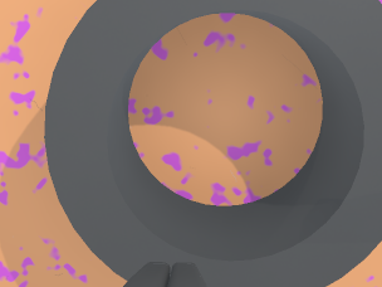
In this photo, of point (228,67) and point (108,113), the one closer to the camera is point (108,113).
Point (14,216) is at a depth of 20.2 cm.
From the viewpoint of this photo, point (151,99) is 19.0 cm away.
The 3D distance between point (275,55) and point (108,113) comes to 7.5 cm.
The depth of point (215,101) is 19.0 cm.
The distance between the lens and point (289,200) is 18.3 cm.
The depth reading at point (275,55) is 18.6 cm.
